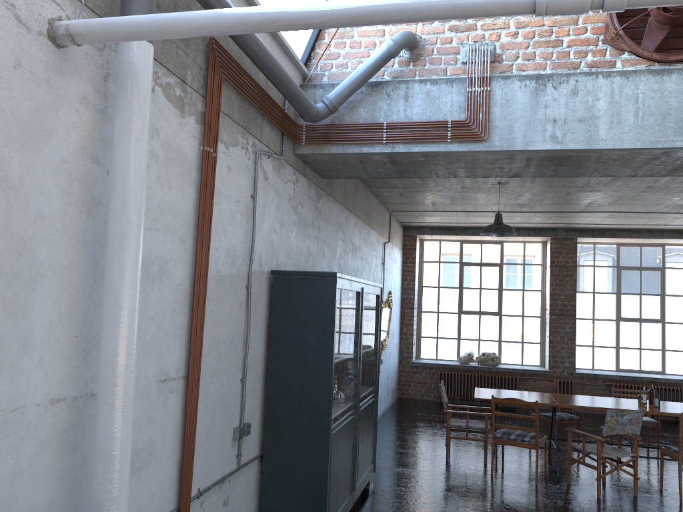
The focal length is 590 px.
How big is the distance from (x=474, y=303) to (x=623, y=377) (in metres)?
3.48

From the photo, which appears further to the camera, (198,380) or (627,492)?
(627,492)

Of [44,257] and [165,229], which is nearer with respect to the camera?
[44,257]

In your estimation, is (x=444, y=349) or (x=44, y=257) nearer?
(x=44, y=257)

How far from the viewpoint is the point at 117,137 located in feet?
8.44

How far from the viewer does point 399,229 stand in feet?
42.2

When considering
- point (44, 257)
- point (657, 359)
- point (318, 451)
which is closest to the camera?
point (44, 257)

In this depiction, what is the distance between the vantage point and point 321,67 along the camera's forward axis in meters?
5.67

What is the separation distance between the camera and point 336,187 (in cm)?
722

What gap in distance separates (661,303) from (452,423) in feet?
24.2

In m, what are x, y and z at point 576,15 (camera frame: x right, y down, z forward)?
(2.06, -2.10, 5.18)

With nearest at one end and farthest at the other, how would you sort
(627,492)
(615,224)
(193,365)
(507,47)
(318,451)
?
(193,365) < (318,451) < (507,47) < (627,492) < (615,224)

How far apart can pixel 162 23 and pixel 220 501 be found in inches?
126

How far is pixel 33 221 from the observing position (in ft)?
7.68

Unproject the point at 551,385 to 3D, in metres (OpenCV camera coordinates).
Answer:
(3.31, 2.04, 9.30)

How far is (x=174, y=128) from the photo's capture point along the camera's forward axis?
11.1ft

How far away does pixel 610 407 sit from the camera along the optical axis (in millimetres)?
7430

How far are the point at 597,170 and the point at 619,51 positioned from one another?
111 centimetres

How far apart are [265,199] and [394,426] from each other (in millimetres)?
6461

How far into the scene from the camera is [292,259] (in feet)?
18.4

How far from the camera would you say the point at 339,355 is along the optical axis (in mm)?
5119

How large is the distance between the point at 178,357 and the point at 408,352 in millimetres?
10318

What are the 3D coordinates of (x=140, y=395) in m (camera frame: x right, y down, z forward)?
(-1.06, 0.74, 3.12)
